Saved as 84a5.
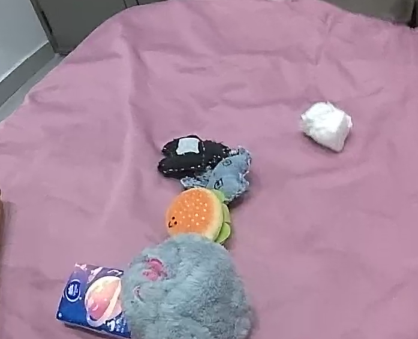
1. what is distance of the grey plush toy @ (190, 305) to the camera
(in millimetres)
255 mm
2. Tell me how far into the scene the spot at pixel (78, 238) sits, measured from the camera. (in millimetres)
397 mm
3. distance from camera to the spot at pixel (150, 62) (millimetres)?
583 mm
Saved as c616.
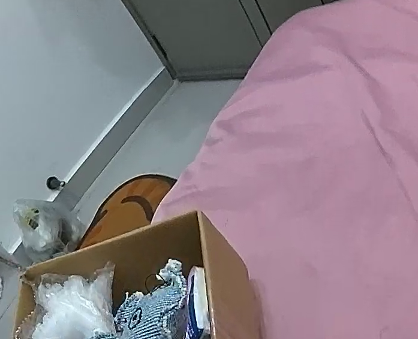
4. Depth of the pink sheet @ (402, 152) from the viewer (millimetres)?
360 mm
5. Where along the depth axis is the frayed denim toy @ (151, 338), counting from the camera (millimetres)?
127 mm
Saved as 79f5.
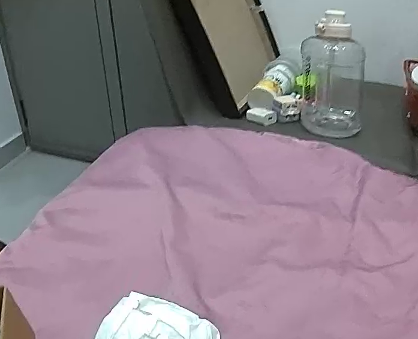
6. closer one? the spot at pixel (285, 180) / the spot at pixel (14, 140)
the spot at pixel (285, 180)
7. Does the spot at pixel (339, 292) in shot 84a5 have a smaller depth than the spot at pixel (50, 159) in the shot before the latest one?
yes
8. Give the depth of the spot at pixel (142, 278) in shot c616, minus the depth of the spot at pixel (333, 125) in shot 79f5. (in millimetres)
-482 mm
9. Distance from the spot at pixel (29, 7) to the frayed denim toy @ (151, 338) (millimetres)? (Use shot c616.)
1368 mm
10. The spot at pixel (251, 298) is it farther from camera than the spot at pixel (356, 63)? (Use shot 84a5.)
no
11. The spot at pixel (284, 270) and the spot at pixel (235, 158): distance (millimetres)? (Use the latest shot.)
222 mm
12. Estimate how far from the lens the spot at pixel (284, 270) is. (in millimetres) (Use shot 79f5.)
468 mm
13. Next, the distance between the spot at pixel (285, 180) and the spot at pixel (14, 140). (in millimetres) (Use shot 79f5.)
1359 mm
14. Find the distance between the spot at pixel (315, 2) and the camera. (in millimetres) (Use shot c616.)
1184 mm
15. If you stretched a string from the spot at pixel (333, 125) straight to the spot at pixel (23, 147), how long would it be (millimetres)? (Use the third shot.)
1307 mm
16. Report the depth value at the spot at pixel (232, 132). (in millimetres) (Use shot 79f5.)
707 mm
